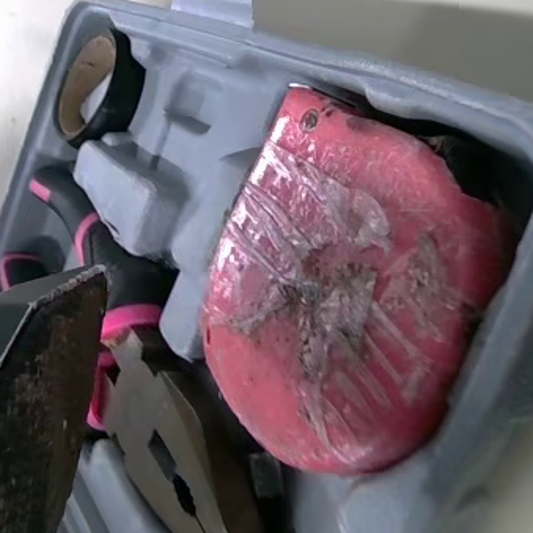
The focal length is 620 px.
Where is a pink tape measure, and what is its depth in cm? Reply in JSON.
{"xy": [354, 327], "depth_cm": 9.0}
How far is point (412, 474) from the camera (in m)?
0.082
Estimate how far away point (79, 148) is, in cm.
18.1
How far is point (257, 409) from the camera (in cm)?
10.3
